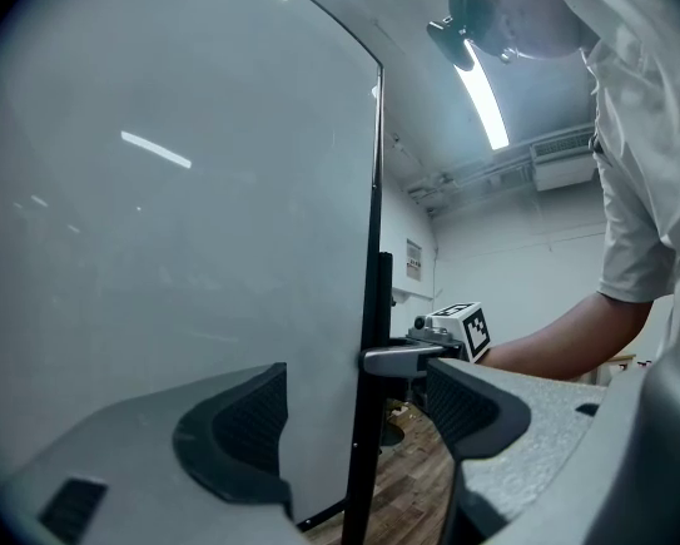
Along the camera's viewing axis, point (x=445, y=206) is 316cm out.
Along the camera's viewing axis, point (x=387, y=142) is 199cm out.
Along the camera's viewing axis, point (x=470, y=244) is 276cm out.
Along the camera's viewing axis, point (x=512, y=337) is 196cm out.
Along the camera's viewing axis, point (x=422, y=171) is 238cm out.
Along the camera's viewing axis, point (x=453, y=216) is 310cm out.
